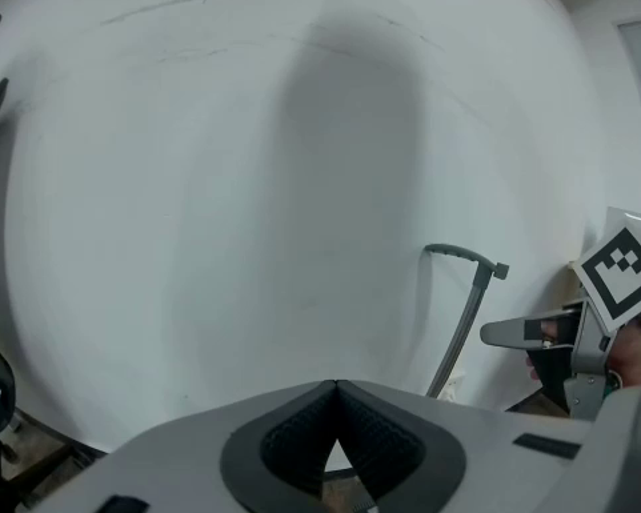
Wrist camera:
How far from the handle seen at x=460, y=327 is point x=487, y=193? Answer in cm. It comes to 25.2 centimetres.
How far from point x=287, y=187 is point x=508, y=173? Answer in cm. It comes to 42.4 centimetres.
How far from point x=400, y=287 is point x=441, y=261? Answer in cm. It comes to 8.7 centimetres.
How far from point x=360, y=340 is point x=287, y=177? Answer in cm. It comes to 26.1 centimetres.
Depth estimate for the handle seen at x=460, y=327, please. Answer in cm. Roughly 23.4 centimetres from the viewpoint.
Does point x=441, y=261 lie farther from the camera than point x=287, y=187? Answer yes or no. yes
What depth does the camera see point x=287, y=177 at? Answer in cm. About 24.7 centimetres.
